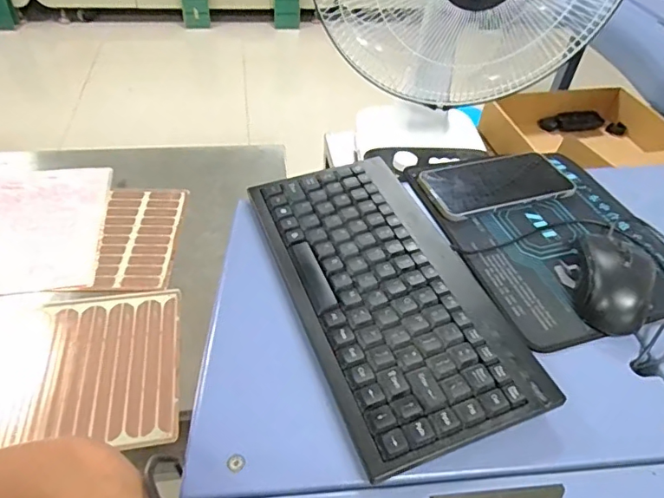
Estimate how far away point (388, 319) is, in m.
0.398
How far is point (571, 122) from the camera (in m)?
1.164
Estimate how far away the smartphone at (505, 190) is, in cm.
53.0
